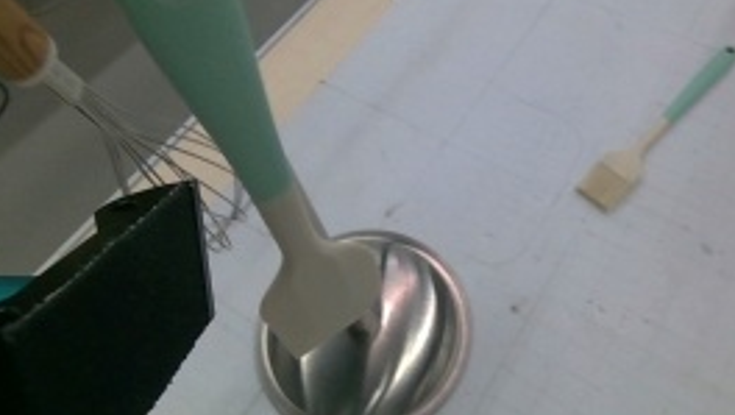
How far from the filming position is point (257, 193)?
24.1 cm

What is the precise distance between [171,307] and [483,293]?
1.173ft

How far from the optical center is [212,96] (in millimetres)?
189

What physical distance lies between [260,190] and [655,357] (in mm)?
290

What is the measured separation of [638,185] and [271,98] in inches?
12.48

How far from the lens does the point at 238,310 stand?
450mm

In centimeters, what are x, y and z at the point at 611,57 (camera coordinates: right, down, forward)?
(21.3, -13.1, 50.1)

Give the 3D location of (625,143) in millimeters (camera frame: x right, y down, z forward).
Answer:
(205, -51, 459)

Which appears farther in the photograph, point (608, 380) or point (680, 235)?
point (680, 235)

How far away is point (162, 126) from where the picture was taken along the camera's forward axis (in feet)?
4.516

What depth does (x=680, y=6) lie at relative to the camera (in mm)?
514

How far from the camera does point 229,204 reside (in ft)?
1.622

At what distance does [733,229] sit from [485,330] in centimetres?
19.5

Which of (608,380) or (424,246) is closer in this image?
(608,380)

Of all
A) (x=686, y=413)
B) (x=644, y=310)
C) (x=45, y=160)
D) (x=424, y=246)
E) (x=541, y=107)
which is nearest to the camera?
(x=686, y=413)

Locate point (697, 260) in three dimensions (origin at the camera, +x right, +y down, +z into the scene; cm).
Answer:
(23.4, 3.8, 40.6)

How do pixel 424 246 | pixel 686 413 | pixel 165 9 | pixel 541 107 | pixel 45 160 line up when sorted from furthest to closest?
pixel 45 160 > pixel 541 107 > pixel 424 246 > pixel 686 413 > pixel 165 9

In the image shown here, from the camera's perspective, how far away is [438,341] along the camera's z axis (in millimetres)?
410

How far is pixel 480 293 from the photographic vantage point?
424 millimetres

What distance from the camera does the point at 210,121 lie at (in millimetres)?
198

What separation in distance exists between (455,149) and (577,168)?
9.8 cm

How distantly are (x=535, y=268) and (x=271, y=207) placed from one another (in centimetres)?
24.0

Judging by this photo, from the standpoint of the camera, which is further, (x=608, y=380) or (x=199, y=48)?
(x=608, y=380)
